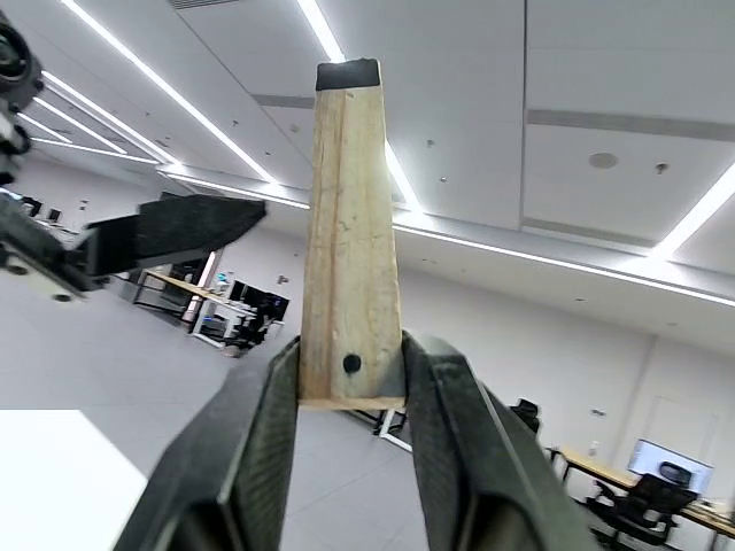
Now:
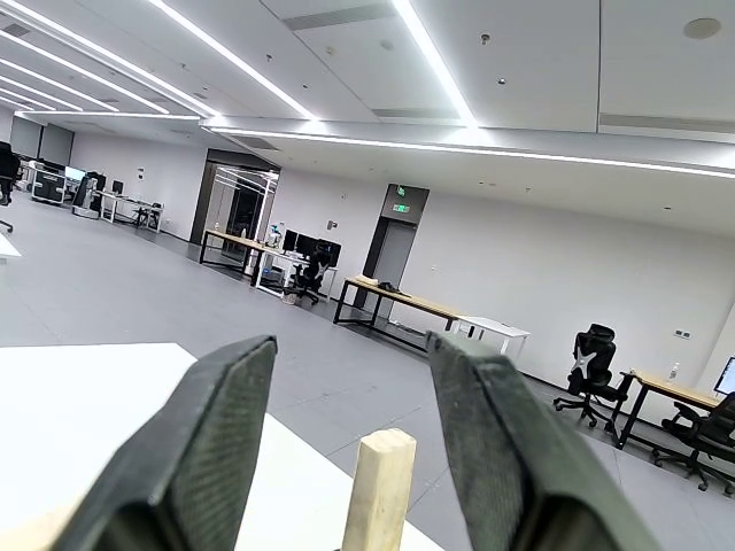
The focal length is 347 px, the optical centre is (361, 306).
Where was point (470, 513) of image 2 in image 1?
on the gripper
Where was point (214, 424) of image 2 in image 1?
on the gripper
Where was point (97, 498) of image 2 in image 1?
on the gripper
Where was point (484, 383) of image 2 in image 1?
on the gripper
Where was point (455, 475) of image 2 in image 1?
on the gripper
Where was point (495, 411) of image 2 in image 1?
on the gripper
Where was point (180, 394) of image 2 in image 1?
on the gripper
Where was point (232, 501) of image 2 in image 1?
on the gripper
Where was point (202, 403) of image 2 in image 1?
on the gripper
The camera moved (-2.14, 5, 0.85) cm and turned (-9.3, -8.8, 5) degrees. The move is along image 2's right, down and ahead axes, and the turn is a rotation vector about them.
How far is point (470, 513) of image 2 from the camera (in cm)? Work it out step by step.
Match in image 1: it moves with the camera, so can't triangulate
Depth ≈ 7.0 cm
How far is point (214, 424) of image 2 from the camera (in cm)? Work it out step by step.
Match in image 1: it moves with the camera, so can't triangulate
Depth ≈ 6.4 cm
